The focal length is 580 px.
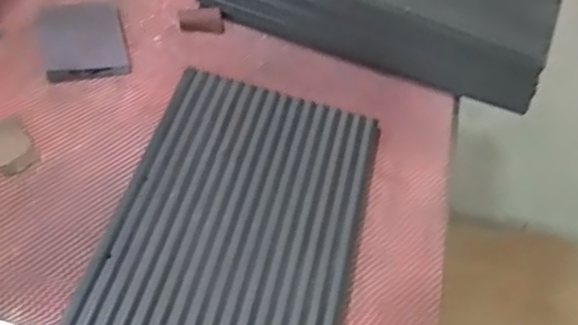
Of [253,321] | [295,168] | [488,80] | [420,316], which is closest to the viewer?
[253,321]

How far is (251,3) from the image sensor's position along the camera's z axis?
2.497 ft

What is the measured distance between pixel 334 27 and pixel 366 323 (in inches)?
15.22

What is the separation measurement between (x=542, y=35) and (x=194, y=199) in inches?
18.68

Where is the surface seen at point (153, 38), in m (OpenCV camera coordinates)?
(-0.178, -0.161, 0.739)

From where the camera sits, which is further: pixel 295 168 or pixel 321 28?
pixel 321 28

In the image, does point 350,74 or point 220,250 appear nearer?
point 220,250

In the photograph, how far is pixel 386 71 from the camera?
2.558ft

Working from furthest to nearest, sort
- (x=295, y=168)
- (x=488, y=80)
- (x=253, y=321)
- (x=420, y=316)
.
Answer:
(x=488, y=80)
(x=295, y=168)
(x=420, y=316)
(x=253, y=321)

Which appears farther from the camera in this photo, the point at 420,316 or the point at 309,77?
the point at 309,77

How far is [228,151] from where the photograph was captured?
637mm

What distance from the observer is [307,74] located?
0.764m

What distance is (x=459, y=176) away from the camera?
155.3cm

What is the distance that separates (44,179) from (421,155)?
0.423 m

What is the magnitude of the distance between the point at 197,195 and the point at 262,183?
72 mm

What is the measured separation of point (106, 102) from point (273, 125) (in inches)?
7.86

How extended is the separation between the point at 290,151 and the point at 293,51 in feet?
0.604

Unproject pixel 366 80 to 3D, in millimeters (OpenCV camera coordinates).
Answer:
(98, -107, 776)

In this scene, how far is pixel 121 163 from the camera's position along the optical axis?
61.0 centimetres

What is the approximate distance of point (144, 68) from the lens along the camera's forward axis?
0.703 metres

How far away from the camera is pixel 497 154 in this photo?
1518mm

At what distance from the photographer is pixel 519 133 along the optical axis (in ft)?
4.907

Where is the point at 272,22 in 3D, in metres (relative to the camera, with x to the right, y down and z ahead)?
(-0.025, -0.187, 0.778)
